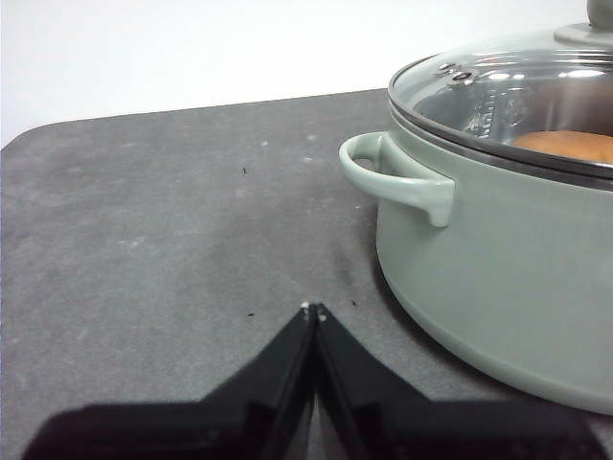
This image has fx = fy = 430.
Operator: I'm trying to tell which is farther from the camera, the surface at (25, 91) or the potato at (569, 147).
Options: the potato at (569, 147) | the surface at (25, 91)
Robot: the surface at (25, 91)
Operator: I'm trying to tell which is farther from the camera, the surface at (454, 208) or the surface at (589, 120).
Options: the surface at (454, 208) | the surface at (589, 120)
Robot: the surface at (589, 120)
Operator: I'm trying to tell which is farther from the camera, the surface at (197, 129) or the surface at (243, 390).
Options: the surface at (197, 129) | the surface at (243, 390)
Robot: the surface at (197, 129)
